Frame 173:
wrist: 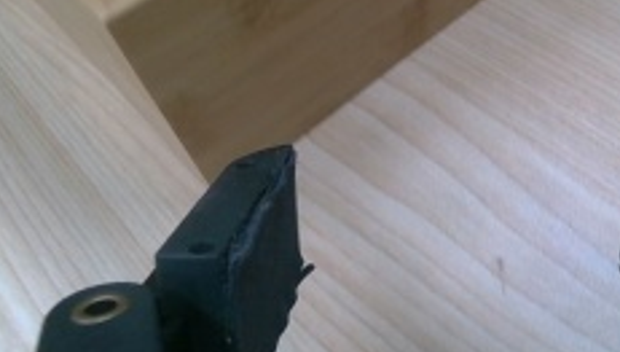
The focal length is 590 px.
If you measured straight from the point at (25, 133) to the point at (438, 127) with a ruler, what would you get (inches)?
About 5.3 inches

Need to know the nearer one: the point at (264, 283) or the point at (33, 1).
The point at (264, 283)

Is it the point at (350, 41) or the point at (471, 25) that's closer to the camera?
The point at (350, 41)

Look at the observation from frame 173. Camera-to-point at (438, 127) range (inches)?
About 7.1 inches

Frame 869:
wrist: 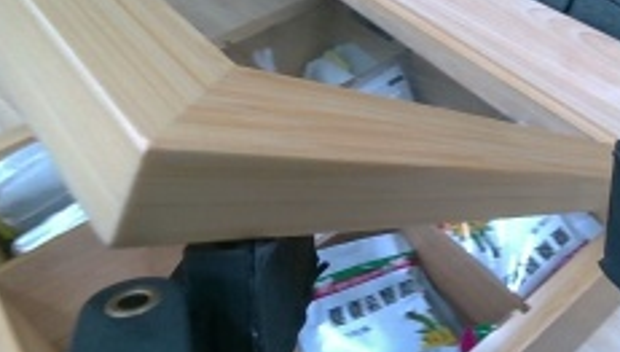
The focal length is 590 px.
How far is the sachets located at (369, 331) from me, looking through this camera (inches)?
About 8.4 inches

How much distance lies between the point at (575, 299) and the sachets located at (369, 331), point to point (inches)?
About 3.0 inches

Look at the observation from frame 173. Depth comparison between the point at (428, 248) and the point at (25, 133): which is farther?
The point at (25, 133)

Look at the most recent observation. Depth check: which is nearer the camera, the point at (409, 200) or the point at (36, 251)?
The point at (409, 200)

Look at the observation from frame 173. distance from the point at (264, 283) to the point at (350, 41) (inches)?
About 4.2 inches

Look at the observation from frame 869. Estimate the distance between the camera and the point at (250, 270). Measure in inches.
About 2.9 inches

